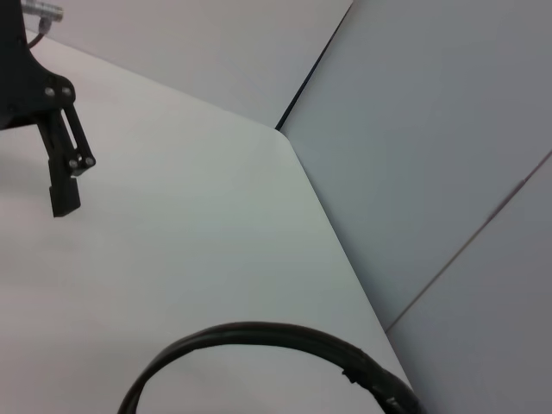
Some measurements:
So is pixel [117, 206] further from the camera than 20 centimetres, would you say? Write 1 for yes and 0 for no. 1
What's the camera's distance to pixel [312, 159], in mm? 747 millimetres
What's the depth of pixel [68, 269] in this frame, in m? 0.38 metres
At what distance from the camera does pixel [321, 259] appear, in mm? 588 millimetres
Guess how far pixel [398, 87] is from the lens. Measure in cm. 62 centimetres
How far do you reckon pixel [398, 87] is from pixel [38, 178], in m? 0.40 metres
